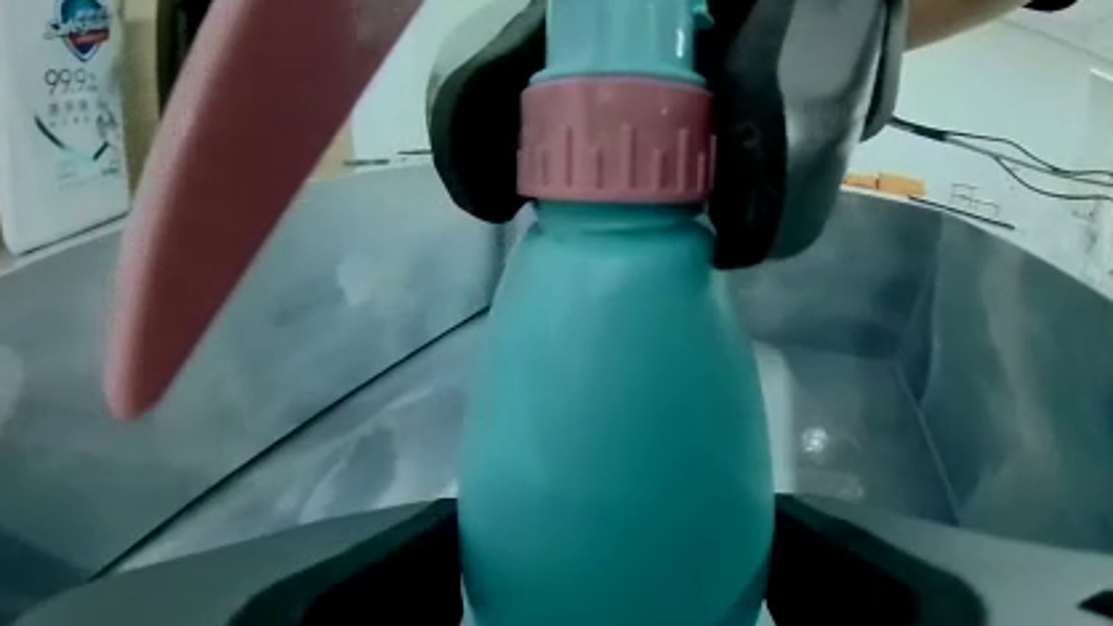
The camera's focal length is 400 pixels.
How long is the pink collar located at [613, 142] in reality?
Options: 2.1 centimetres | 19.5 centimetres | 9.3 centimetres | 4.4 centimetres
2.1 centimetres
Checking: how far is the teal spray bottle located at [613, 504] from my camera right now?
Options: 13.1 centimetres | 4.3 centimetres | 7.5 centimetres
4.3 centimetres
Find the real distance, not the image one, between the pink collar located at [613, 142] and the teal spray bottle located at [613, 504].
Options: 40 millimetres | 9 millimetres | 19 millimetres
40 millimetres
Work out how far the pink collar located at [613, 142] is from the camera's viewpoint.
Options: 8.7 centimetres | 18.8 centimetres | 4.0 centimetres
4.0 centimetres
